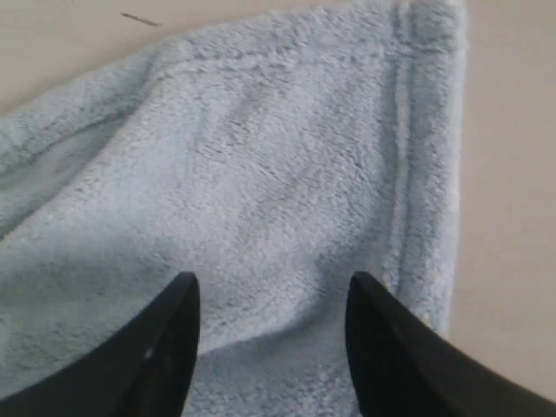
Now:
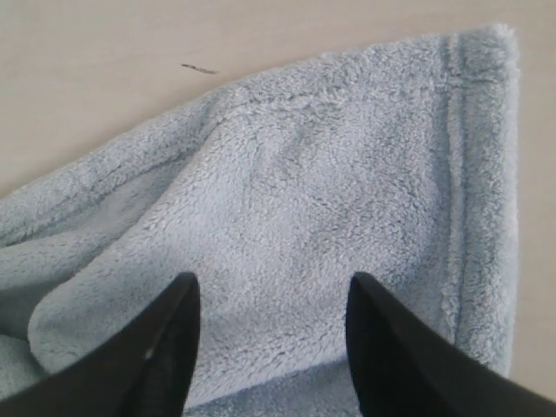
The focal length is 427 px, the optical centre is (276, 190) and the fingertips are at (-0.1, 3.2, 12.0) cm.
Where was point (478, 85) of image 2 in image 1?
[426, 55]
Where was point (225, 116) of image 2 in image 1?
[168, 72]
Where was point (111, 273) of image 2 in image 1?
[41, 236]
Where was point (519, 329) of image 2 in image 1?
[454, 302]
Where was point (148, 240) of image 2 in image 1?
[82, 202]
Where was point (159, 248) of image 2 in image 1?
[94, 211]
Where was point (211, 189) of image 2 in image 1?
[152, 151]
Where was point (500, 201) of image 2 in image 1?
[443, 175]
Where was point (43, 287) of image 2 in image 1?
out of view
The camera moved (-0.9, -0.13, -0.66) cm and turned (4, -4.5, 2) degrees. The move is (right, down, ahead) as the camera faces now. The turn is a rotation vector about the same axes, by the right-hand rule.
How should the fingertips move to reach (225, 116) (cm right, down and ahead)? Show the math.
In image 1: (168, 72)
Lens distortion: small
Corrected for the turn = (168, 72) rotated by (-4, 4.5, -2) degrees = (201, 108)
Disparity in x = 201 - 225 = -24 px
Pixels from centre = 201 - 276 = -75 px
Depth = (focal length × move right - pixels from centre × move ahead) / disparity = (427 × (-0.9) - (-75) × (-0.66)) / (-24) = (-384.3 - 49.5) / (-24) = -433.8 / (-24) = 18.1 cm
Right of the camera = (x - centre x) × depth / focal length = (225 - 276) × 18.1 / 427 = -2.2 cm
Down from the camera = (y - centre y) × depth / focal length = (116 - 190) × 18.1 / 427 = -3.1 cm
From the fingertips = (right, down, depth) - fingertips = (-2.2, -3.1, 18.1) - (-0.1, 3.2, 12.0) = (-2.1, -6.3, 6.1) cm
Would closing now pinch that exact spot? no
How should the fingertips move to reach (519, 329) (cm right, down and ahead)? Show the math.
In image 1: (454, 302)
Lens distortion: small
Corrected for the turn = (454, 302) rotated by (-4, 4.5, -2) degrees = (504, 332)
Disparity in x = 504 - 519 = -15 px
Pixels from centre = 504 - 276 = 228 px
Depth = (focal length × move right - pixels from centre × move ahead) / disparity = (427 × (-0.9) - 228 × (-0.66)) / (-15) = (-384.3 - (-150.48)) / (-15) = -233.82 / (-15) = 15.6 cm
Right of the camera ≈ 8.7 cm
Down from the camera ≈ 5.0 cm
From the fingertips = (right, down, depth) - fingertips = (8.7, 5.0, 15.6) - (-0.1, 3.2, 12.0) = (8.8, 1.8, 3.6) cm
Would closing now pinch that exact spot? no
